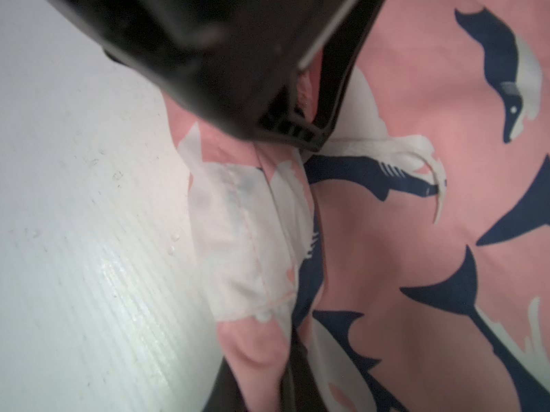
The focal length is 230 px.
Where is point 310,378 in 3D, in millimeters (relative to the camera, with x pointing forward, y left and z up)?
(66, -10, -46)

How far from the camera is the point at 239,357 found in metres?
0.064

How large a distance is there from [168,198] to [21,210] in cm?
6.5

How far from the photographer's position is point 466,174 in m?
0.133

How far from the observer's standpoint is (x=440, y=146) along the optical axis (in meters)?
0.133

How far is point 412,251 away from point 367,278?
3.0 centimetres

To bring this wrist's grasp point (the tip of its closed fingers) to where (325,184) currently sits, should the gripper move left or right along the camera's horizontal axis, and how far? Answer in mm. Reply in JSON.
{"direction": "right", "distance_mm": 31}

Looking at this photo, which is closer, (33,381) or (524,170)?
(33,381)

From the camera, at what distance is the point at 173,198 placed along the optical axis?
0.372 feet

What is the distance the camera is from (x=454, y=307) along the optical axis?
0.401 ft

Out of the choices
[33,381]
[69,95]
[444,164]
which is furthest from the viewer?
[444,164]

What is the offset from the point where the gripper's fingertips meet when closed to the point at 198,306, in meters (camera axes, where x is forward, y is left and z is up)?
(0.012, 0.031, 0.006)

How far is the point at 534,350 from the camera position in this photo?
0.123 m

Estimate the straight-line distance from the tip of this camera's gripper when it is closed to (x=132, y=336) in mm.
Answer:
59

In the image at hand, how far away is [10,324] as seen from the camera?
92 mm

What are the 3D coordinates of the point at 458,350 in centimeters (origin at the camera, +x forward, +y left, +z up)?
(11.7, -8.8, -6.5)

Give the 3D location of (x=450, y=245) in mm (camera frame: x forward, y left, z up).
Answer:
(128, -93, -20)

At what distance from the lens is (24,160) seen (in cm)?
10.3

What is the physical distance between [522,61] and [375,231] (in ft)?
0.450

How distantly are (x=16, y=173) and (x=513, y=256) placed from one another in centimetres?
25.3

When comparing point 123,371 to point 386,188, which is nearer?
point 123,371

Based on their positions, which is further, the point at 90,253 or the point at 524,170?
the point at 524,170

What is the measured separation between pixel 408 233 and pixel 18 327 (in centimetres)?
18.5

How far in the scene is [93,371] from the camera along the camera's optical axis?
95mm

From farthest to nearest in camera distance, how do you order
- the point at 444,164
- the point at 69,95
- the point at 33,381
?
the point at 444,164 > the point at 69,95 > the point at 33,381

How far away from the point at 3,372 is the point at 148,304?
6.0cm

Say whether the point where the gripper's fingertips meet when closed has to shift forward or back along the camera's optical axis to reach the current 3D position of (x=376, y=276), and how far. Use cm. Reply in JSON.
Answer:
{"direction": "forward", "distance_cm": 2.1}
